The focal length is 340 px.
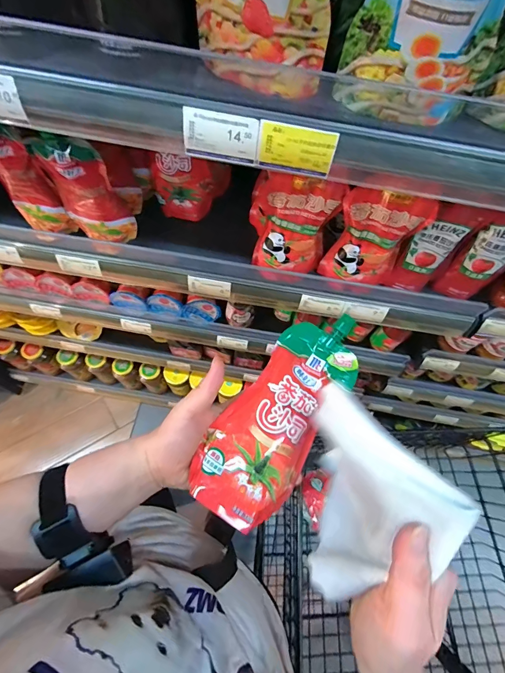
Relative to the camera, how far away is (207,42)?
28.9cm

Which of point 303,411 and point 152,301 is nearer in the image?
point 303,411

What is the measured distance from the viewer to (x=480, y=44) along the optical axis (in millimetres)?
241

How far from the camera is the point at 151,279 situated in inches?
21.83

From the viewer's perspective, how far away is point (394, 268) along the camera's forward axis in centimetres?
48.6

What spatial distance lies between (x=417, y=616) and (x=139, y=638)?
18.3 centimetres

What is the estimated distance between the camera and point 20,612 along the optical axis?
218 mm

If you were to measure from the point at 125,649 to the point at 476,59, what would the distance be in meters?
0.472

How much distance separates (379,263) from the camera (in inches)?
18.03

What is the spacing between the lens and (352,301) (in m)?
0.518

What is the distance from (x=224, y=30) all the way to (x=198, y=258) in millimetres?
270

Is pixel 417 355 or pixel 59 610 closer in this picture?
pixel 59 610

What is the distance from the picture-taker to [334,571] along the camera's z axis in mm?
252

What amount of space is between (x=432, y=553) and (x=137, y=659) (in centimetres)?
19.9

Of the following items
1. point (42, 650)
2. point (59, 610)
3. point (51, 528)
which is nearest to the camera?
point (42, 650)

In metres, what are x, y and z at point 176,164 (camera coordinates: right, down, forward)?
(-0.104, -0.233, 0.468)

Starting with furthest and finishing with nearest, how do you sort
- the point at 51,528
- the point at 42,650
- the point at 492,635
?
1. the point at 492,635
2. the point at 51,528
3. the point at 42,650

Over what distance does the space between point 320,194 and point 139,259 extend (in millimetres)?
277

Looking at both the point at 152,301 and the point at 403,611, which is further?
the point at 152,301

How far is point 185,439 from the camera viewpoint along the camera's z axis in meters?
0.302

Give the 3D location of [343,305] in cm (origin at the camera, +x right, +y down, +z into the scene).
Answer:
(13.8, -4.7, 52.3)

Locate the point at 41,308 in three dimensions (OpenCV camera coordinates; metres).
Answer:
(-0.466, -0.062, 0.761)

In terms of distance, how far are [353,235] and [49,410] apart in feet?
4.922
